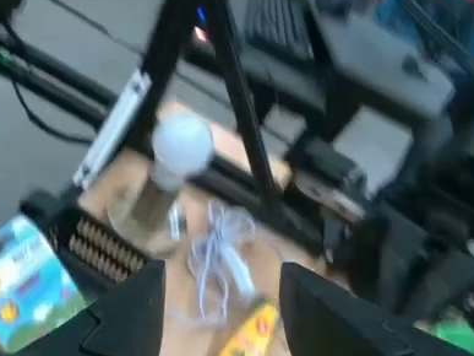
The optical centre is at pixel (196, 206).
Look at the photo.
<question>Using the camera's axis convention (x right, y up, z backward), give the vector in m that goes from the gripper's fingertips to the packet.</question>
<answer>[-0.134, -0.037, -0.172]</answer>
